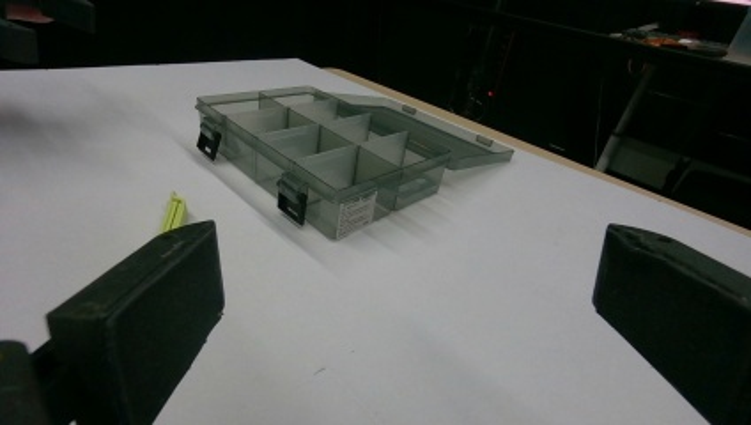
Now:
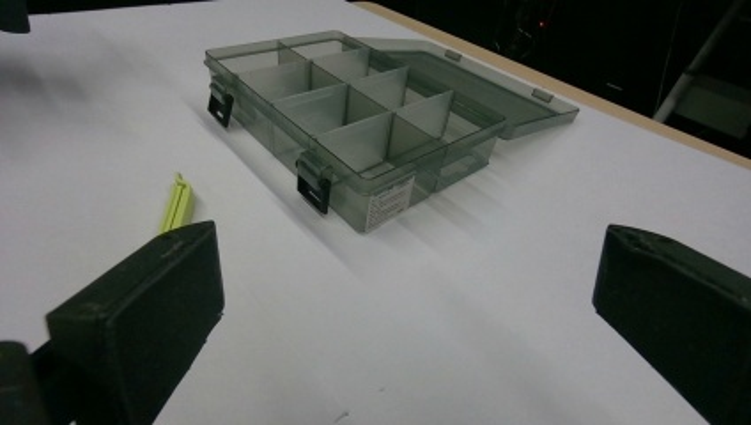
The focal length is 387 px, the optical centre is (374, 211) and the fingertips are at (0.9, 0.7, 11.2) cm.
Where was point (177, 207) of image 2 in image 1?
[173, 219]
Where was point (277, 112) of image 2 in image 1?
[261, 143]
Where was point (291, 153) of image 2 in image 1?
[271, 180]
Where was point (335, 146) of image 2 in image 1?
[311, 168]
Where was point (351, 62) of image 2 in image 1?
[322, 110]
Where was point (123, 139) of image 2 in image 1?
[117, 169]
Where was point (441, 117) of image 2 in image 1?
[399, 151]
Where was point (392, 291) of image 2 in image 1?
[360, 283]
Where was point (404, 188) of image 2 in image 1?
[368, 202]
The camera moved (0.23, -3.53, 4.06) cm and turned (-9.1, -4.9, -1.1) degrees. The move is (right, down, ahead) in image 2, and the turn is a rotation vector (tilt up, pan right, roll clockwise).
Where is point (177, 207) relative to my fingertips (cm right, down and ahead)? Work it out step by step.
Match in image 1: (173, 219)
Lens distortion: small
Without the rotation = (173, 219) rotated by (9.1, 4.9, 1.1) degrees = (212, 155)
Parallax in y = 155 - 207 = -52 px
Pixels from centre = 155 - 211 = -56 px
Depth = (focal length * move down - pixels from centre * move ahead) / parallax = (387 * (-3.53) - (-56) * 4.06) / (-52) = (-1366.11 - (-227.36)) / (-52) = -1138.75 / (-52) = 21.9 cm
Right of the camera: about -11.3 cm
Down from the camera: about -0.2 cm
Offset = (right, down, depth) - fingertips = (-11.3, -0.2, 21.9) - (0.9, 0.7, 11.2) = (-12.2, -0.9, 10.7) cm
Would closing now pinch that exact spot? no
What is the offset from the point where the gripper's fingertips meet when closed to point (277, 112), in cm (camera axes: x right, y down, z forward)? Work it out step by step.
Match in image 1: (261, 143)
Lens distortion: small
Without the rotation = (261, 143) rotated by (9.1, 4.9, 1.1) degrees = (294, 77)
Parallax in y = 77 - 112 = -35 px
Pixels from centre = 77 - 211 = -134 px
Depth = (focal length * move down - pixels from centre * move ahead) / parallax = (387 * (-3.53) - (-134) * 4.06) / (-35) = (-1366.11 - (-544.04)) / (-35) = -822.07 / (-35) = 23.5 cm
Right of the camera = (x - centre x) * depth / focal length = (277 - 374) * 23.5 / 387 = -5.9 cm
Down from the camera = (y - centre y) * depth / focal length = (112 - 211) * 23.5 / 387 = -6.0 cm
Offset = (right, down, depth) - fingertips = (-5.9, -6.0, 23.5) - (0.9, 0.7, 11.2) = (-6.8, -6.7, 12.3) cm
Would closing now pinch that exact spot? no
